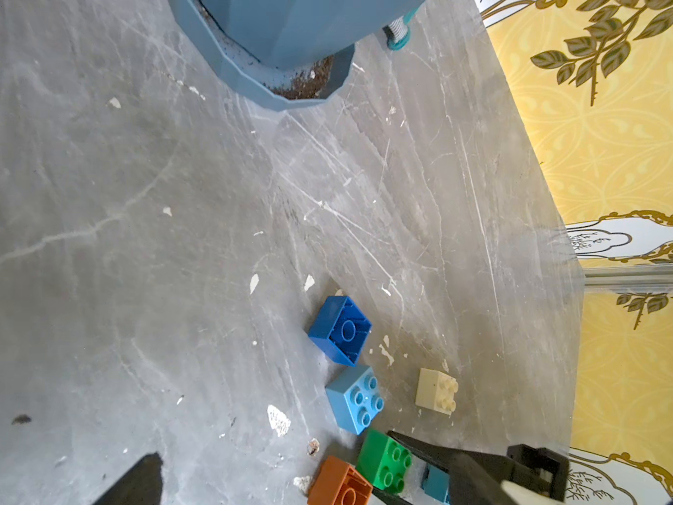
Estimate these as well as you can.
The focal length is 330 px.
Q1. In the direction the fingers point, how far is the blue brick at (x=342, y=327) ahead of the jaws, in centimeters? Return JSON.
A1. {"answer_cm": 11.6}

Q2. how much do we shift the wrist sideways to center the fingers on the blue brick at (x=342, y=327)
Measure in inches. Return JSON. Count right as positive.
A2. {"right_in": 1.1}

